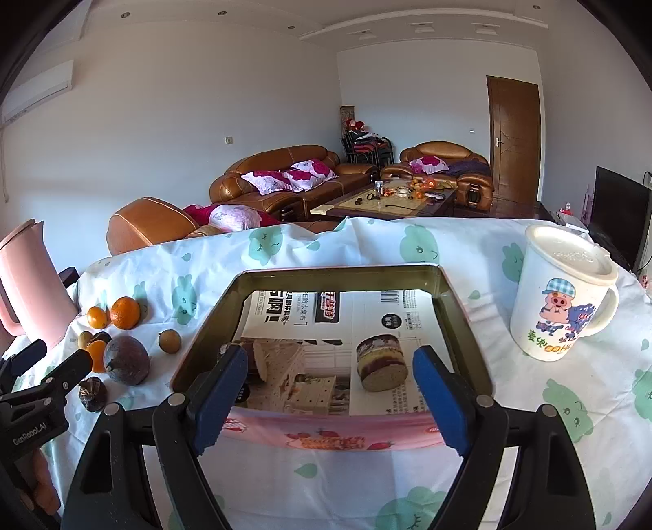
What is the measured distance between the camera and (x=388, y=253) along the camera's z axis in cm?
26.1

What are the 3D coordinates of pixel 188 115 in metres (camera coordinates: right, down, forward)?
(-1.455, -1.714, 1.878)

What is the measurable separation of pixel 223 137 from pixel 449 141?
3355 millimetres

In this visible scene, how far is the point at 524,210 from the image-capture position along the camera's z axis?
9.456ft

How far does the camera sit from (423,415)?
0.342 ft

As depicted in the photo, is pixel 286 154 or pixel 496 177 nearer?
pixel 286 154

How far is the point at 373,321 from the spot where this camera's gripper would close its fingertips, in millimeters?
111

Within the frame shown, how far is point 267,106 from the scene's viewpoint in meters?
2.645

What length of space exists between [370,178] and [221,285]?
3391mm

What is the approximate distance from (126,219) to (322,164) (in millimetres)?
2558

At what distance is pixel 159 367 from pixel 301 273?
0.177 metres

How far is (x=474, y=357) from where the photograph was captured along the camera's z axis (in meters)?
0.138

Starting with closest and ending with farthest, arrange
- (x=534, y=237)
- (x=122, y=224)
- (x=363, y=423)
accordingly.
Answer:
(x=363, y=423)
(x=534, y=237)
(x=122, y=224)

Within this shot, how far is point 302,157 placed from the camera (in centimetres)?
301.8

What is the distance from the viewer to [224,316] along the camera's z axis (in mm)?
214

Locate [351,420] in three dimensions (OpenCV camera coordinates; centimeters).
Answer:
(1.1, 6.8, 10.9)

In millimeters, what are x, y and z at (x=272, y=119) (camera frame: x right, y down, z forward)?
(-755, -2147, 2765)

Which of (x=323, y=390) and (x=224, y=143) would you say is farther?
(x=224, y=143)

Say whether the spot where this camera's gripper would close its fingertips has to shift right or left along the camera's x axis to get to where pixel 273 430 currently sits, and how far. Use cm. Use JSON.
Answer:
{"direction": "left", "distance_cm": 3.3}

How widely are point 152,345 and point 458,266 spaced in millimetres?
352

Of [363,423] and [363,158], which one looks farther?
[363,158]

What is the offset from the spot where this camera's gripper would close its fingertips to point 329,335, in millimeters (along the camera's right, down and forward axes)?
(-1, 13, 94)

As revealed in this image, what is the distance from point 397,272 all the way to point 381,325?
5.3cm

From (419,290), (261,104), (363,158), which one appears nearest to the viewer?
(419,290)

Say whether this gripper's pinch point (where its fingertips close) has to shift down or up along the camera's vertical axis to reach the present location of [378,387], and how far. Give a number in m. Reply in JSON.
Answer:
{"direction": "down", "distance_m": 0.040}

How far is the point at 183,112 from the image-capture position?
1.810 m

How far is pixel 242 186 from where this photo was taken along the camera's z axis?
227.2cm
